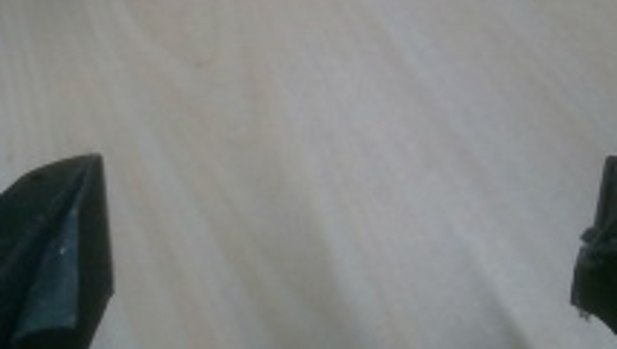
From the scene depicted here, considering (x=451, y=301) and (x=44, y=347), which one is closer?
(x=44, y=347)

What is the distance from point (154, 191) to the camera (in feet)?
0.49

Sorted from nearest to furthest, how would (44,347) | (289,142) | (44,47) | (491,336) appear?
(44,347) < (491,336) < (289,142) < (44,47)

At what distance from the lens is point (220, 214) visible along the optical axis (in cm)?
14.5

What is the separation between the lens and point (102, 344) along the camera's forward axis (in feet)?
0.44

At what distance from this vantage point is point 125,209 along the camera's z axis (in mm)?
148

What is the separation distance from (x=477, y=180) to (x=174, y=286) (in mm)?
72

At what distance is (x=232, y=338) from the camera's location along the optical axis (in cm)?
13.1

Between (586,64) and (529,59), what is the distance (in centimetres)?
1.4

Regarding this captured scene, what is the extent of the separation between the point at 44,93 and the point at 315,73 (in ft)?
0.24

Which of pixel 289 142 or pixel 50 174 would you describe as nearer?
pixel 50 174

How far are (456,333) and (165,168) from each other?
7.7cm

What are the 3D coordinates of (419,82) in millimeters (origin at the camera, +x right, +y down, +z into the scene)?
(28, -23, 158)

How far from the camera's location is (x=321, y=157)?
150 millimetres

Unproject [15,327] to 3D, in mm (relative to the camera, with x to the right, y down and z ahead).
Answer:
(-32, 17, 68)

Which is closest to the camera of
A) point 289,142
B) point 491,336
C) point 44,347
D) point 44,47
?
point 44,347

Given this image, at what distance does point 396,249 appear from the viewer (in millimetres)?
137

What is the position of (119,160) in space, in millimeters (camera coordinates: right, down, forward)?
(-47, -4, 155)

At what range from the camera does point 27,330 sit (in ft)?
0.23

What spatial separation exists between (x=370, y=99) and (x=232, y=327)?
0.07m

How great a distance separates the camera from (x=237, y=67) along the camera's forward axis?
6.54 inches

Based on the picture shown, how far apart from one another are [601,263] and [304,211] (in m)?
0.07
